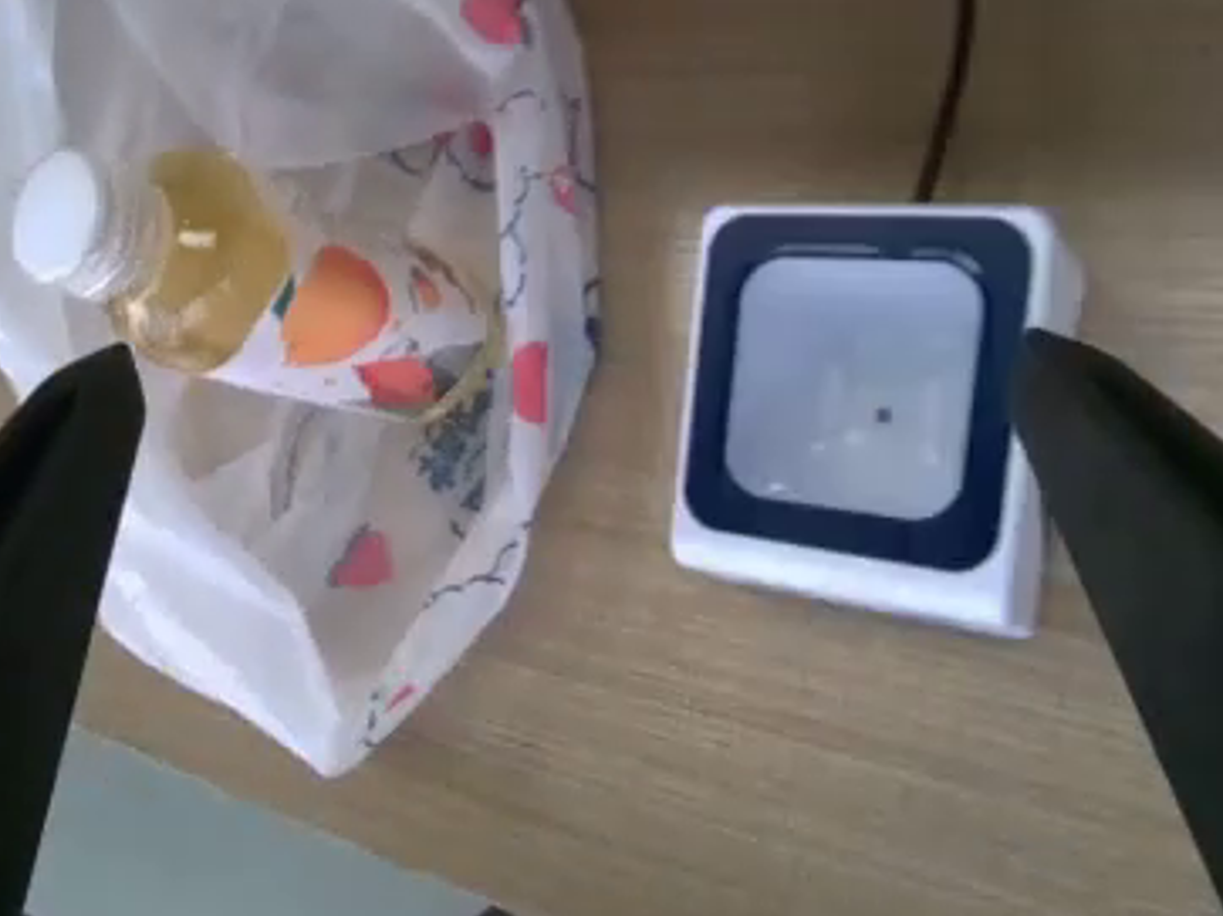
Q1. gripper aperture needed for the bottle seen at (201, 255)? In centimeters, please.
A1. 5.6 cm.

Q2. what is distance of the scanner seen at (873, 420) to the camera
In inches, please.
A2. 11.3 in.

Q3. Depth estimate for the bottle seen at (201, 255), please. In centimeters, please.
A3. 32.0 cm.

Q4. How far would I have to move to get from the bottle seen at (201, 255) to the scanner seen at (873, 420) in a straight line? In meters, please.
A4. 0.192 m.

